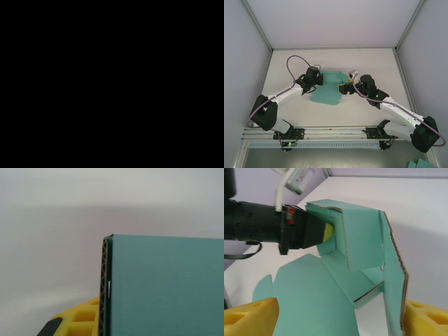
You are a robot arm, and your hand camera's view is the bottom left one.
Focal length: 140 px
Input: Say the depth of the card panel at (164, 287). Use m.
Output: about 0.057 m
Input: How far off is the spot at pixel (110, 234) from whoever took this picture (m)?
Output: about 0.249 m
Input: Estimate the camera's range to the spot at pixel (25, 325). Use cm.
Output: about 17.6 cm
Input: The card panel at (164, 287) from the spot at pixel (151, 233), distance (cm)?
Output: about 22.9 cm
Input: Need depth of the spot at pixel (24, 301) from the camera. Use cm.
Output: about 18.5 cm
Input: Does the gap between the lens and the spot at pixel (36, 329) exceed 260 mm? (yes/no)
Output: no
